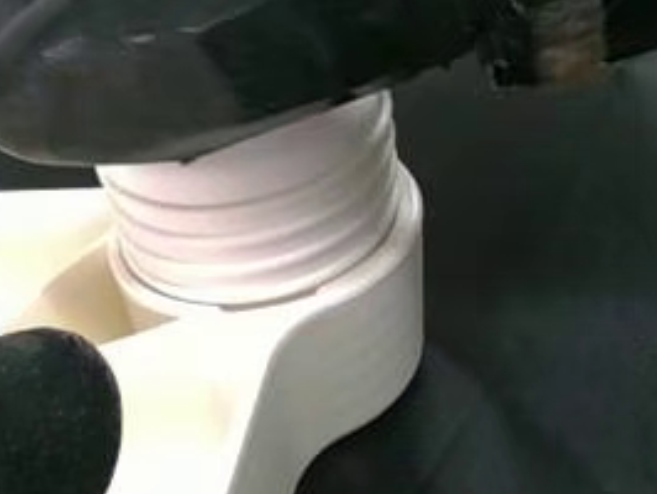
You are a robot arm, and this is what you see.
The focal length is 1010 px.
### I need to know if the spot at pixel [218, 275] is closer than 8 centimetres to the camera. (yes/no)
no

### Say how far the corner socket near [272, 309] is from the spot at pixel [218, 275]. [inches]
0.4 inches

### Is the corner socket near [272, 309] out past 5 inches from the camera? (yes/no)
yes

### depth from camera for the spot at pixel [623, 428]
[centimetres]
20.5 centimetres

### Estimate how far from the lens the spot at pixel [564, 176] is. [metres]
0.264 metres

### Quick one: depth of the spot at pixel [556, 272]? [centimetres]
23.8 centimetres

